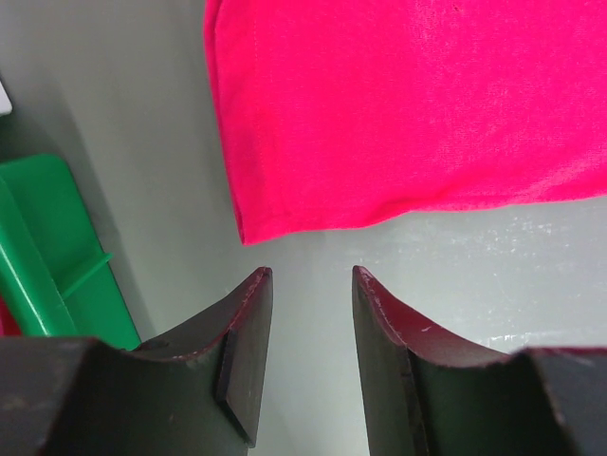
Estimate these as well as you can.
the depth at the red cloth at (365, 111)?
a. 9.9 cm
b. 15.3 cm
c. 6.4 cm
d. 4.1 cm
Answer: b
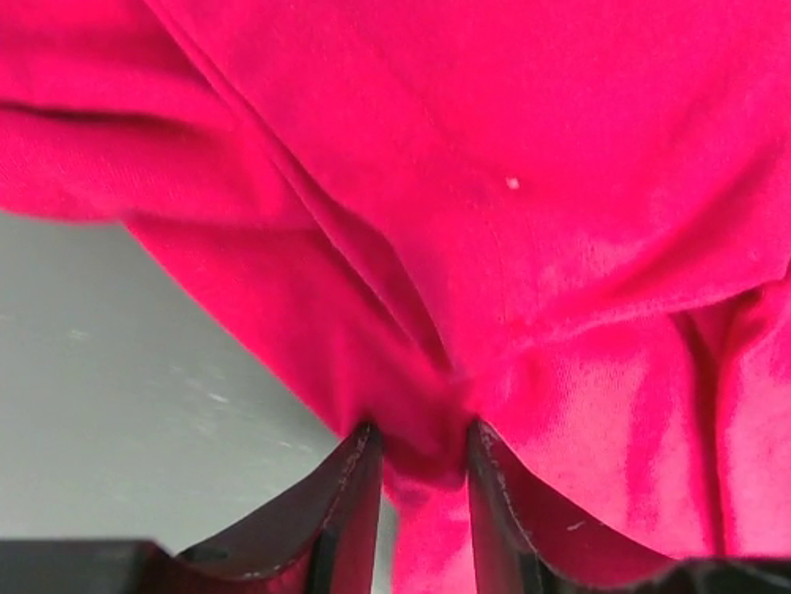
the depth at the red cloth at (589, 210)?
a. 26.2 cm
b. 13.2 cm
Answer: b
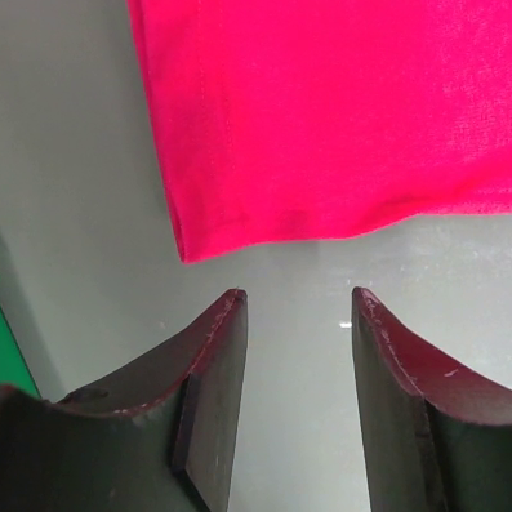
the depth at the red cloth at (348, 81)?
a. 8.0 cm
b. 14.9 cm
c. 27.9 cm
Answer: b
